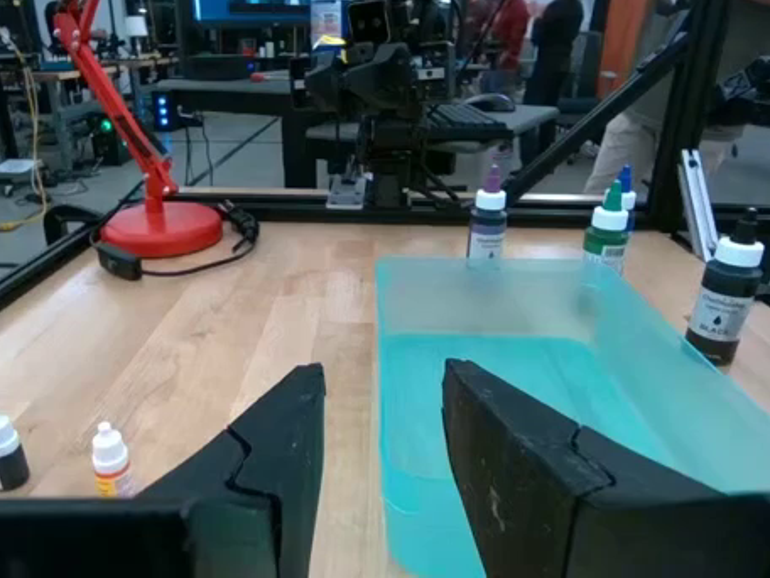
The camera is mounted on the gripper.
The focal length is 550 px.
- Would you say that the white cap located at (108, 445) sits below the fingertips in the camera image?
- yes
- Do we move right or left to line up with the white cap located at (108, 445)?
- left
